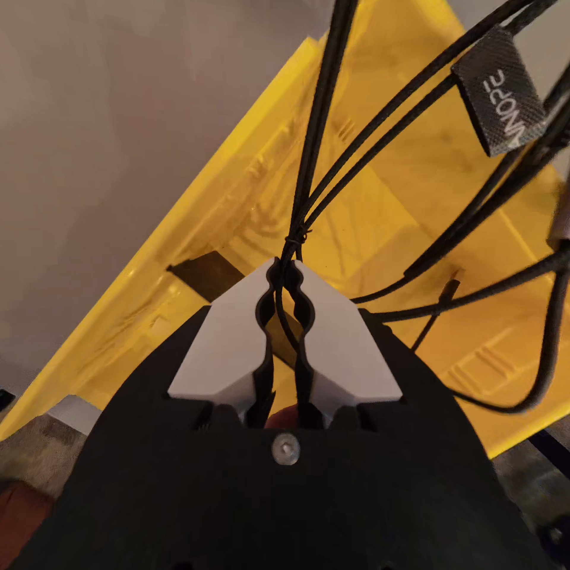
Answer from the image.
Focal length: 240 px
> How do the point at 359,373 and the point at 198,235 compare, which is closer to the camera?
the point at 359,373
> Tell me the distance between the point at 22,541 and the point at 29,397. No need to be exact.
200 centimetres
> How much distance separates the camera from the point at 81,52? No need to be exact.
16 centimetres
> Distance of the point at 22,541 from the lens? No need to be exact.
119 centimetres
> Find out if the point at 29,397 is farther than 7 centimetres from the camera
True or false?
true
